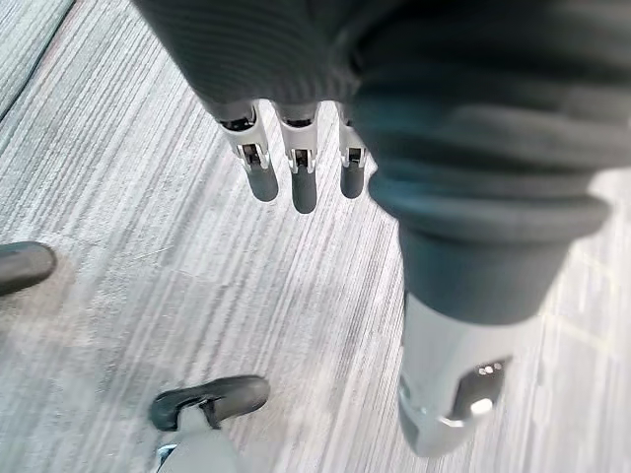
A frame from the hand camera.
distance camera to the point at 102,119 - 49.6 cm
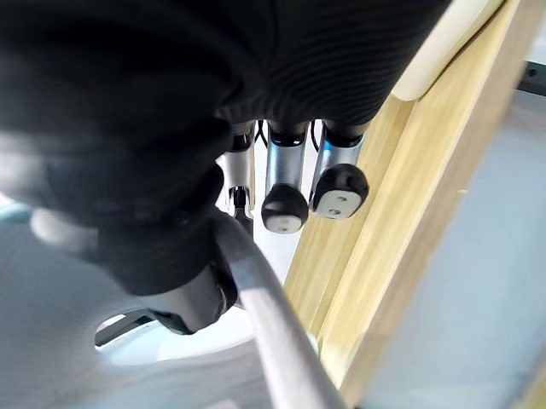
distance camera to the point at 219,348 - 10.8 cm
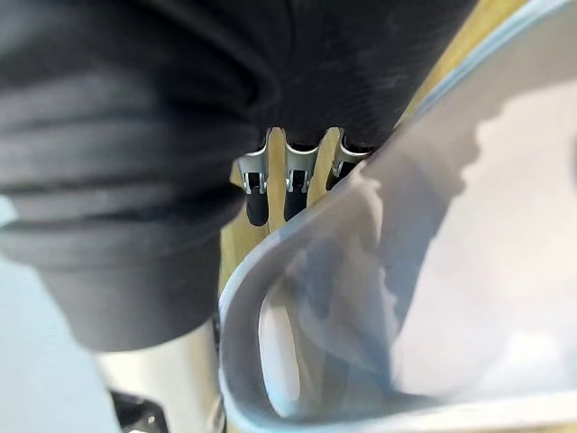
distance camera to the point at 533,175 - 10.2 cm
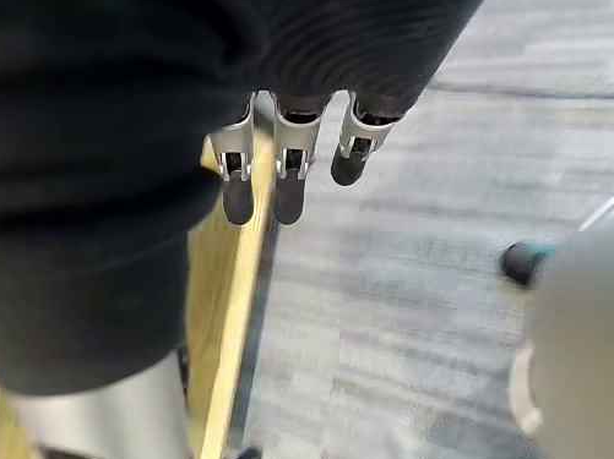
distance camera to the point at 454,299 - 53.3 cm
